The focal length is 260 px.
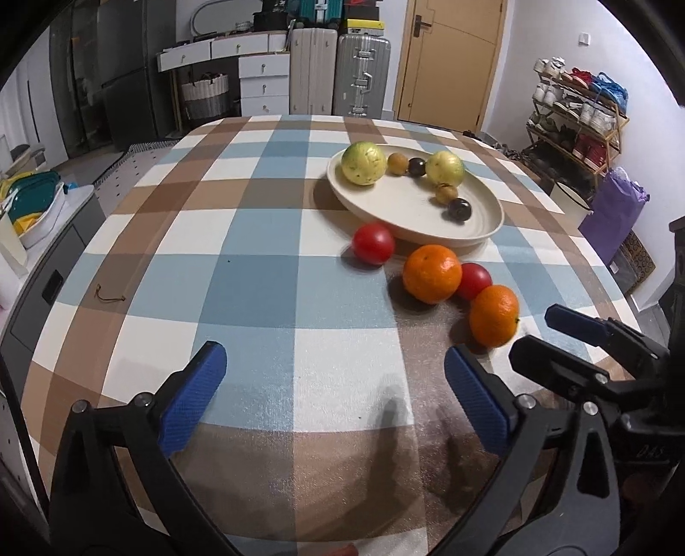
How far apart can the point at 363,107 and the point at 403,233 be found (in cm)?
174.0

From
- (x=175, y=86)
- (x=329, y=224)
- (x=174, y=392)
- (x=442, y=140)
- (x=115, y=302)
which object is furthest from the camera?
(x=175, y=86)

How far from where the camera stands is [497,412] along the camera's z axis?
6.3 cm

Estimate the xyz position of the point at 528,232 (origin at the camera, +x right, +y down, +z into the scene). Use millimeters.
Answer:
(248, -44, 269)

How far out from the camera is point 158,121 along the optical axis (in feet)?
4.810

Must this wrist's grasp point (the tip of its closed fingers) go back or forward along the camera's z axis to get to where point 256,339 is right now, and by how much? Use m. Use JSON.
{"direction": "forward", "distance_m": 0.023}

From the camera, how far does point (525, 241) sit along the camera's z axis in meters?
0.255

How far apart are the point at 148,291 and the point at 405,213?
0.244 meters

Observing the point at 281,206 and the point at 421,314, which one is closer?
the point at 421,314

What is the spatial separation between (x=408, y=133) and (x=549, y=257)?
1.193ft

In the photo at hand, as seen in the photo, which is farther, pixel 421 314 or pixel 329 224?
pixel 329 224

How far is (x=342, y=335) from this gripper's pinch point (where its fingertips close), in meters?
0.032

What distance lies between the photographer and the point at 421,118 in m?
2.082

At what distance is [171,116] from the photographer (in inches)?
62.38

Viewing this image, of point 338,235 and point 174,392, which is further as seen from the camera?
point 338,235

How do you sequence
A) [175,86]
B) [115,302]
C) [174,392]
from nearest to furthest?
1. [174,392]
2. [115,302]
3. [175,86]

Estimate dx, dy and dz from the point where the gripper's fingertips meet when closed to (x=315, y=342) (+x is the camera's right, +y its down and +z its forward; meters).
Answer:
(-0.012, 0.011, 0.025)

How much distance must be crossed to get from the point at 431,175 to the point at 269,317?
24.2 cm

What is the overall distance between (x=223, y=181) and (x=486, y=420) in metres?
0.321

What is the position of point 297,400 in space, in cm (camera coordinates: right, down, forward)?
(-2.1, 7.2, 13.0)

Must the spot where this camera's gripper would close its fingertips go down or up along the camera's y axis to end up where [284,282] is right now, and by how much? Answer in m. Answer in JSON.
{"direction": "up", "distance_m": 0.024}

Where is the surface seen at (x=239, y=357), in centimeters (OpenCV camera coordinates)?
(-5.6, 5.4, 14.3)

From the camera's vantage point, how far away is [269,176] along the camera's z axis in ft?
0.959

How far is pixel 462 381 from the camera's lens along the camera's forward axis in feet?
0.301

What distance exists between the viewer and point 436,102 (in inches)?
76.74

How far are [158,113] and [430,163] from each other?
7.049 ft

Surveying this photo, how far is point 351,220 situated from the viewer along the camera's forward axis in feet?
0.797
